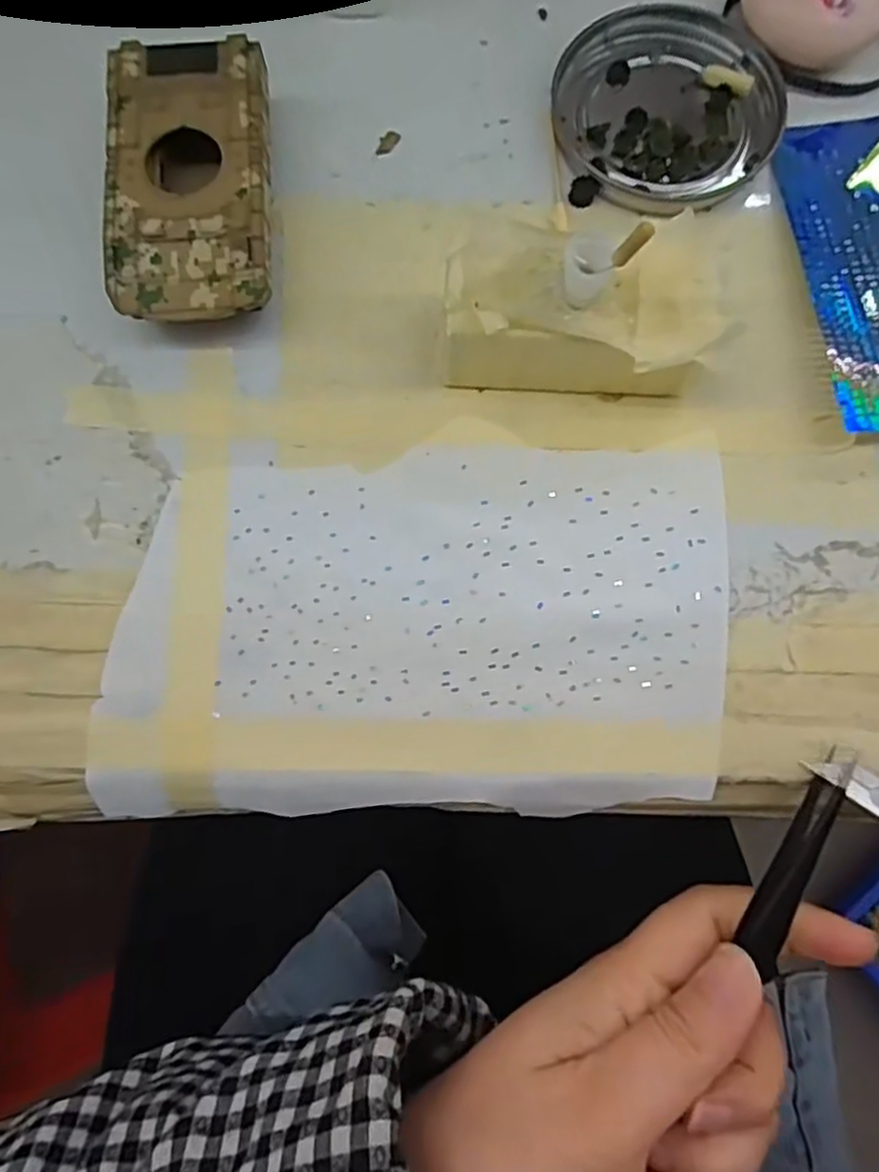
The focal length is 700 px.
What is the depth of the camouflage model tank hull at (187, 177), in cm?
23.2
